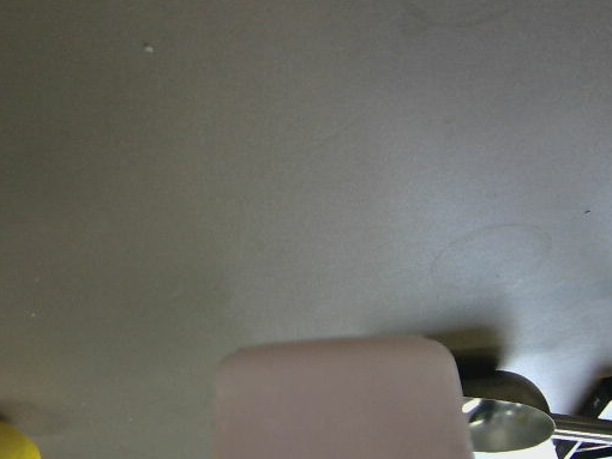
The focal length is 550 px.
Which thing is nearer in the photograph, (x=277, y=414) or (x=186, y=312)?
(x=277, y=414)

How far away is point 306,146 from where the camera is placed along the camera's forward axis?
242 millimetres

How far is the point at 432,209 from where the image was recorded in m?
0.285

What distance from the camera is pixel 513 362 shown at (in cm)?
43.6

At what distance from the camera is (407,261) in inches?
12.49

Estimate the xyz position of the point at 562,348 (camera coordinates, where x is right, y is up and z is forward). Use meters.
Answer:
(0.195, -0.090, 0.428)

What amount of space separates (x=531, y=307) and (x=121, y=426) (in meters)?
0.319

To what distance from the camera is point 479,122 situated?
0.802 feet

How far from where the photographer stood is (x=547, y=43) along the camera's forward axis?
0.217 meters

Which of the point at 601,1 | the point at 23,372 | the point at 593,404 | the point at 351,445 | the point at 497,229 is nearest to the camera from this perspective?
the point at 351,445

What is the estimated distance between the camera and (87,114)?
21.5 centimetres

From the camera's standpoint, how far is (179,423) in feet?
1.464

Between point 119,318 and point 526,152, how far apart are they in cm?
23.9

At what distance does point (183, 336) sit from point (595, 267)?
0.260 metres

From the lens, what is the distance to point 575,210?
301mm

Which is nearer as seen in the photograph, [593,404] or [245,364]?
[245,364]

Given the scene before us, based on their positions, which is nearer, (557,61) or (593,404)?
(557,61)

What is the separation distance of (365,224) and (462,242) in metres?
0.061

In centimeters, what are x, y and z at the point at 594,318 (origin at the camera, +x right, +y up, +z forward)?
(20.4, -6.3, 39.7)

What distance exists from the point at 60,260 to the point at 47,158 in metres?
0.069

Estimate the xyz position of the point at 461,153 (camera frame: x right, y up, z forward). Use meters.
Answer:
(0.072, 0.035, 0.258)

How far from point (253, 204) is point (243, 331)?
11.7cm

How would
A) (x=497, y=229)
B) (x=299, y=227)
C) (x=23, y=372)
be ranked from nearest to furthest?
(x=299, y=227)
(x=497, y=229)
(x=23, y=372)
